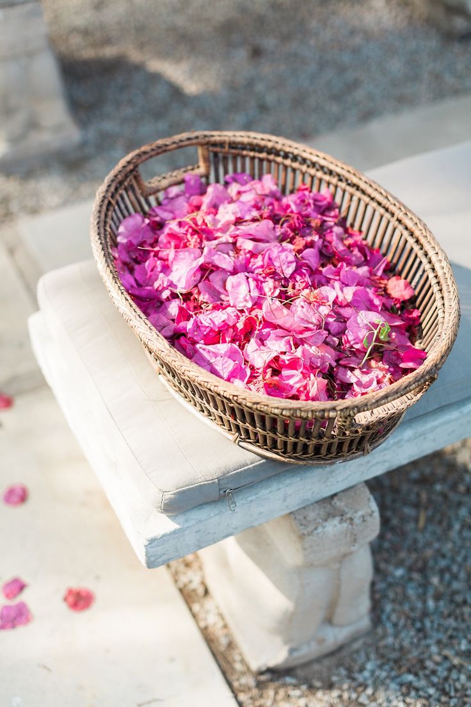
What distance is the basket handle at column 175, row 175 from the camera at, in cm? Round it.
The camera is 135 cm from the basket handle at column 175, row 175.

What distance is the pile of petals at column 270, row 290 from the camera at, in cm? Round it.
The camera is 114 cm from the pile of petals at column 270, row 290.

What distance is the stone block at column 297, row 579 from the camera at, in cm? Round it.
The camera is 122 cm from the stone block at column 297, row 579.

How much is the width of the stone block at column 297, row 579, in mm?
Just about 239 mm.

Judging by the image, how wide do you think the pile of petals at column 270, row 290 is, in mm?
Around 237 mm across.

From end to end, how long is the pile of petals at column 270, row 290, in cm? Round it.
38 cm, roughly.

